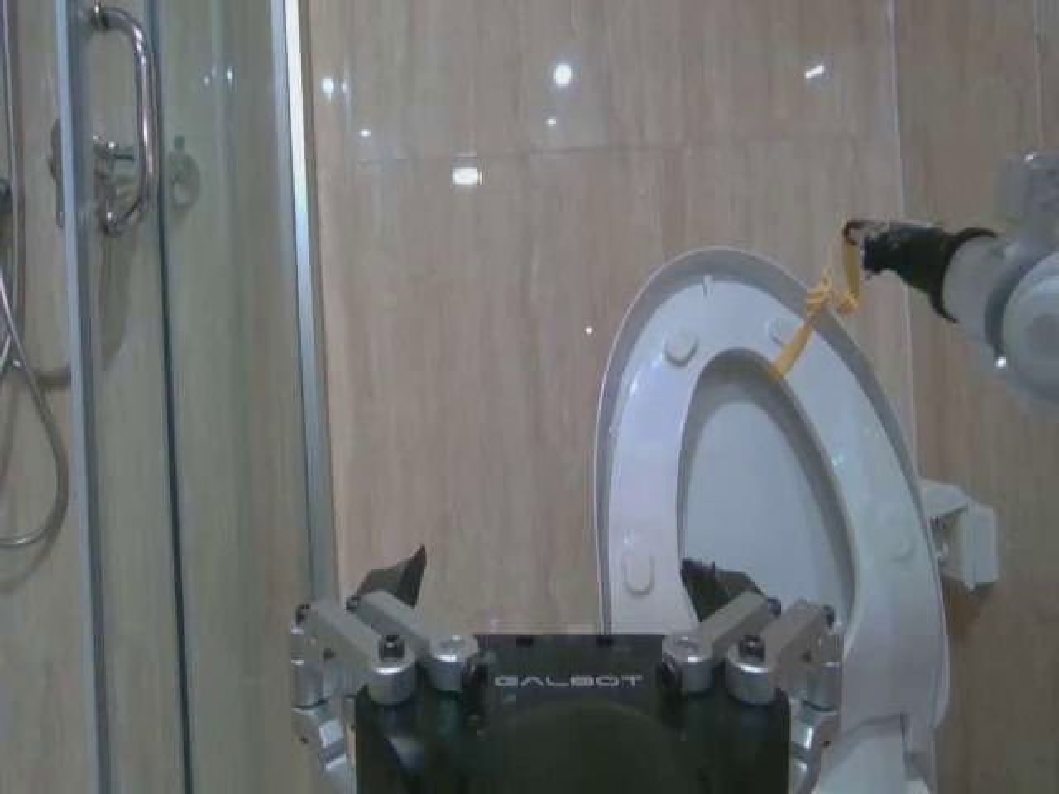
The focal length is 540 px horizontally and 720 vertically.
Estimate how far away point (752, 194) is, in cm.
96.3
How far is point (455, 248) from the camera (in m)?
0.925
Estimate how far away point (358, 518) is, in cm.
87.3
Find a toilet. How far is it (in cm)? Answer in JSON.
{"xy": [745, 470], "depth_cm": 68.4}
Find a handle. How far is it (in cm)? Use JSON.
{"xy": [149, 177], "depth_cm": 51.4}
